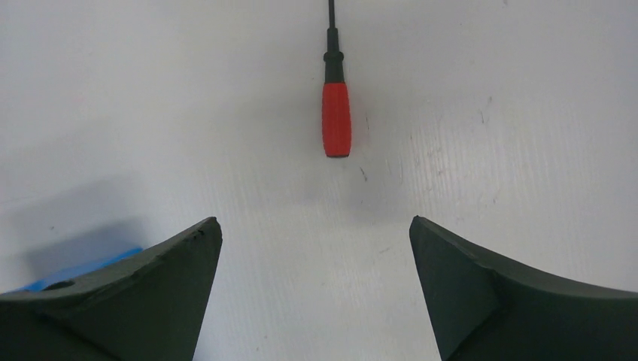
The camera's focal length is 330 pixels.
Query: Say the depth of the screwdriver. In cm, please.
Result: Approximately 26.1 cm.
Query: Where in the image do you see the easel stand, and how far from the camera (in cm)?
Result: Not in this picture.
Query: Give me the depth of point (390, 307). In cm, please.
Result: Approximately 28.7 cm.
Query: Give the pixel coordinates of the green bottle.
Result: Not in the image.
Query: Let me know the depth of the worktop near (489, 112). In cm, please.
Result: Approximately 25.2 cm.
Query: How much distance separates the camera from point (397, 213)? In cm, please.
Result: Approximately 27.2 cm.
